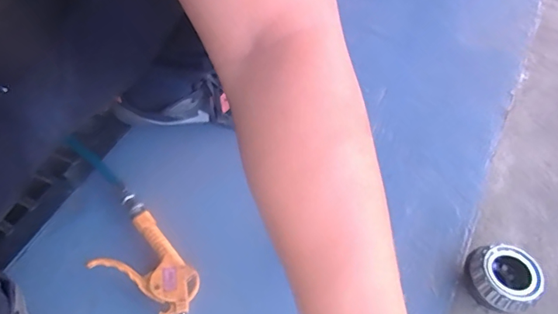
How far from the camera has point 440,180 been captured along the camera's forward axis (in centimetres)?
62.3

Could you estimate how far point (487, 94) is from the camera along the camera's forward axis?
2.299 feet

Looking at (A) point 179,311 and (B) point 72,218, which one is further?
(B) point 72,218

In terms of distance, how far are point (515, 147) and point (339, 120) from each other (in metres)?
0.474

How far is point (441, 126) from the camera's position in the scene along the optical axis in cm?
67.5

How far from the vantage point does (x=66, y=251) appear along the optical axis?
553 millimetres

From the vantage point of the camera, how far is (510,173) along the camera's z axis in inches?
24.46

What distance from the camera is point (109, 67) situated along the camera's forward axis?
42.0 centimetres

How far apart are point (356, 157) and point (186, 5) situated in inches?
5.79

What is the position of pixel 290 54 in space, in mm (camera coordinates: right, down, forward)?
(7, -64, 273)

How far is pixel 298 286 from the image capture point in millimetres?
290

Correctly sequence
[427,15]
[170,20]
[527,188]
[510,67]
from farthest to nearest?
[427,15] → [510,67] → [527,188] → [170,20]

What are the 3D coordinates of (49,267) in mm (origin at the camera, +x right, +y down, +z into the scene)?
(-279, 133, 542)

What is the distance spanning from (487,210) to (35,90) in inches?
21.38

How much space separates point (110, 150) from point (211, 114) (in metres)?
0.162

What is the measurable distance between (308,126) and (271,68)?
44 millimetres

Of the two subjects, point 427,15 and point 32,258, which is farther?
point 427,15

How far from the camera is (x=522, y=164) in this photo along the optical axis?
2.071ft

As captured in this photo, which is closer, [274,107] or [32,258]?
[274,107]

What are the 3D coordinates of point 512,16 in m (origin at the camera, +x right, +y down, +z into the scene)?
(0.419, -0.254, 0.802)

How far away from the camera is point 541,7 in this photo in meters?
0.821

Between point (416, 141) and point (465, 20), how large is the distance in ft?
0.963

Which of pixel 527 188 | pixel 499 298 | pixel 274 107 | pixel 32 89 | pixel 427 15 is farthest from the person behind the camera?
pixel 427 15
